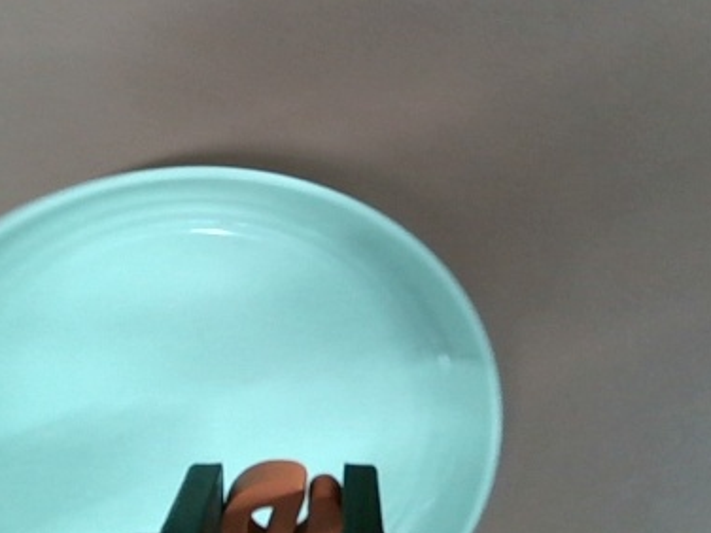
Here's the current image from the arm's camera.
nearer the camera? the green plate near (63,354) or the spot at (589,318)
The green plate near (63,354).
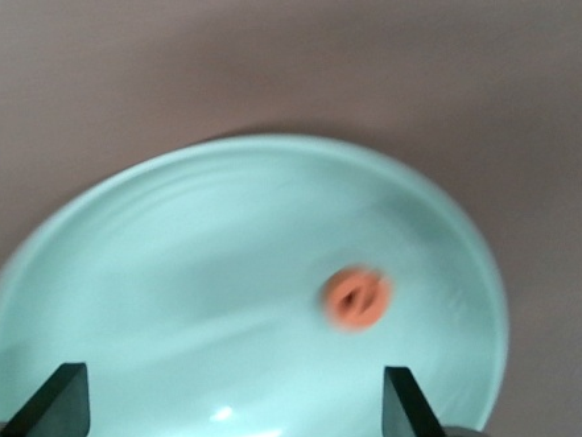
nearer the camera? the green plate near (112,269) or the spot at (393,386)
The spot at (393,386).
